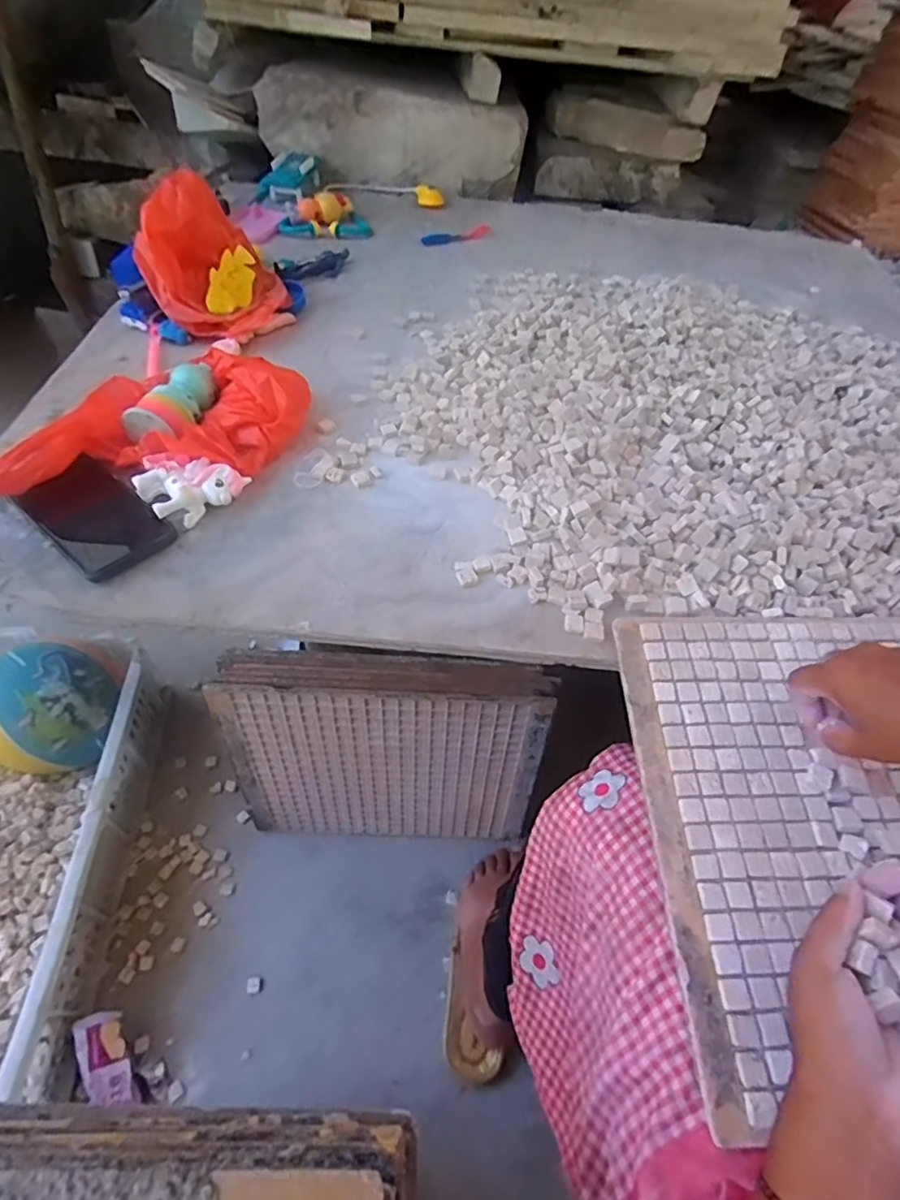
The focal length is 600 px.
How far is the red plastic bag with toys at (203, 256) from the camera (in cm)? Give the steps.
Edges: (162, 178), (277, 329)
Physical span ~ 23.3 cm
Span in the image = sqrt((277 - 162)**2 + (329 - 178)**2) = 190 px
Distance from the camera = focal length * physical span / span in the image = 600 * 23.3 / 190 = 73.6 cm
